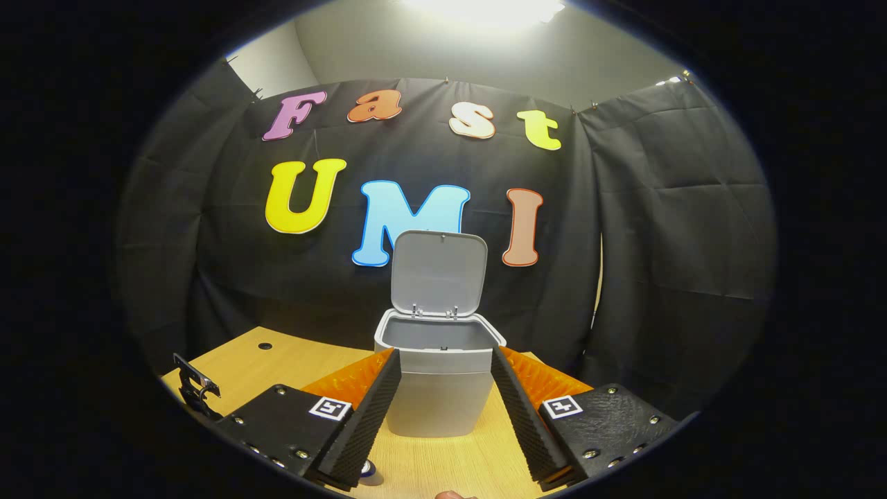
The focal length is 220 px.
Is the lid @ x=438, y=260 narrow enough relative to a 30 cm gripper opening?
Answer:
yes
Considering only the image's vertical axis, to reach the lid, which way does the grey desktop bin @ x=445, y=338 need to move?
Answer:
up
